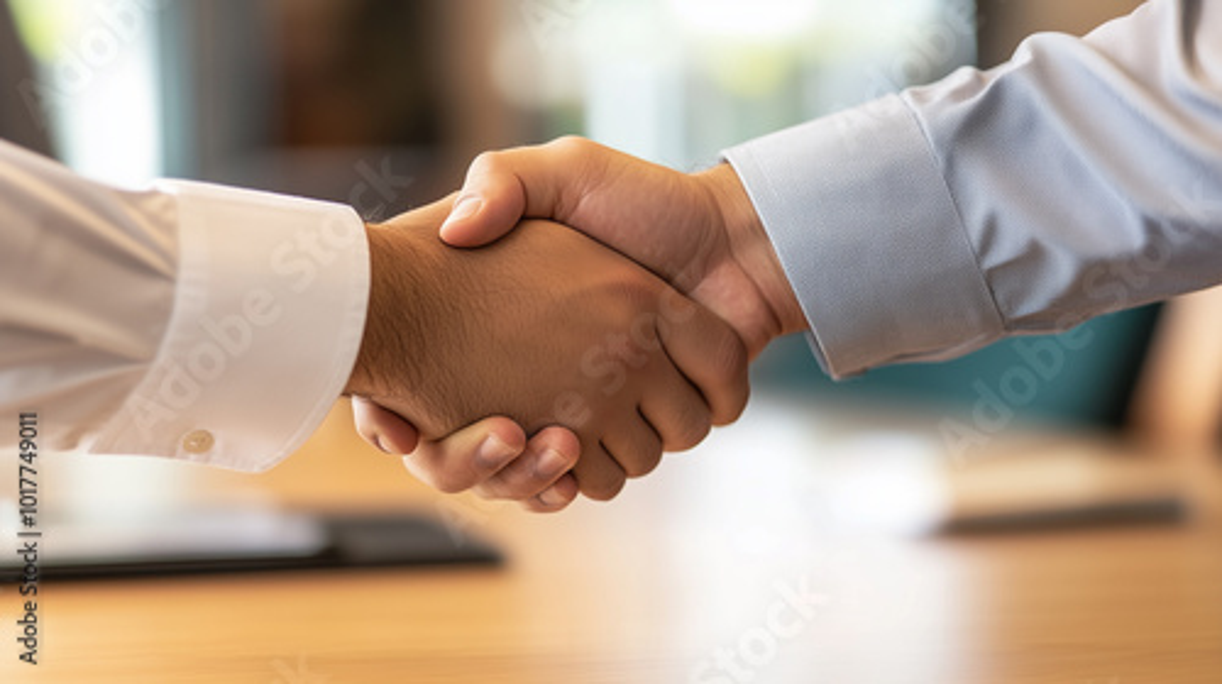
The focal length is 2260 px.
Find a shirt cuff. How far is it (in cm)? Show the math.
Position in the image: (250, 331)
Edge pixels: (186, 460), (311, 201)
Size in pixels = √((311 − 186)² + (460 − 201)²) = 288 px
Actual size ≈ 9.5 cm
Distance from the camera = focal length × actual size ÷ size in pixels = 2260 × 9.5 ÷ 288 = 74.5 cm
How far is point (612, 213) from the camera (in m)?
0.864
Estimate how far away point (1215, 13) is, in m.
0.797
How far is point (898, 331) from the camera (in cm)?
85.1
